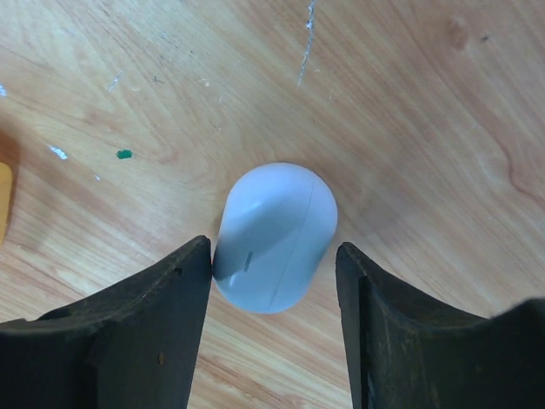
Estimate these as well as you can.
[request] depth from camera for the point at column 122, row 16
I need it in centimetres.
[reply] 11.1 centimetres
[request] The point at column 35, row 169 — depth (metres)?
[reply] 0.146 metres
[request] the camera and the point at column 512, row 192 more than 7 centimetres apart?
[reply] Yep
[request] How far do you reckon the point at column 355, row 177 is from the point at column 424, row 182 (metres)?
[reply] 0.025 metres
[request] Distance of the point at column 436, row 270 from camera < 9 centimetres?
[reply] Nope
